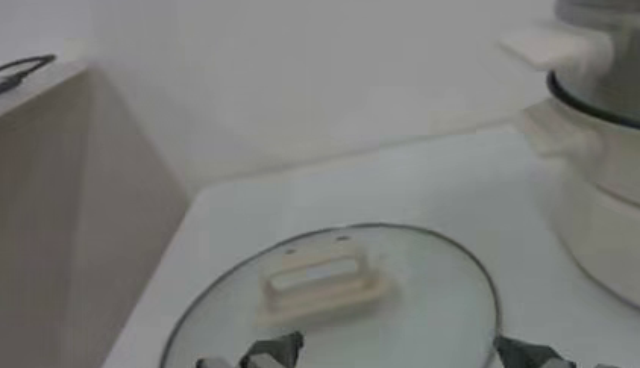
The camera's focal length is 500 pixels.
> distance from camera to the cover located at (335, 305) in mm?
385mm
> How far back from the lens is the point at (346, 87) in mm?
670mm
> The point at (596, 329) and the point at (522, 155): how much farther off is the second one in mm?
249mm
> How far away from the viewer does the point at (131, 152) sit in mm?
727mm
